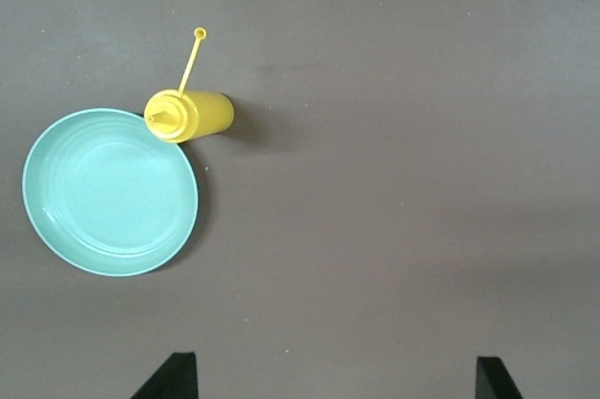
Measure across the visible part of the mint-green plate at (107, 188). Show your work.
True size ~ 19.9 cm
Edge pixels: (38, 138), (179, 249)
Size in pixels = sqrt((179 - 38)**2 + (249 - 138)**2) = 179 px
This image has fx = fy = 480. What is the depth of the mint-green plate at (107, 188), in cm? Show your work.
Distance from the camera = focal length * true size / size in pixels = 480 * 19.9 / 179 = 53.4 cm
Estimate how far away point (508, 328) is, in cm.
62.4
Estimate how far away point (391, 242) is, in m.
0.60
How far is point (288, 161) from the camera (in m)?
0.57
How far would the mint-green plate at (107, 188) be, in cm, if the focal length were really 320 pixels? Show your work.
Distance from the camera = focal length * true size / size in pixels = 320 * 19.9 / 179 = 35.6 cm
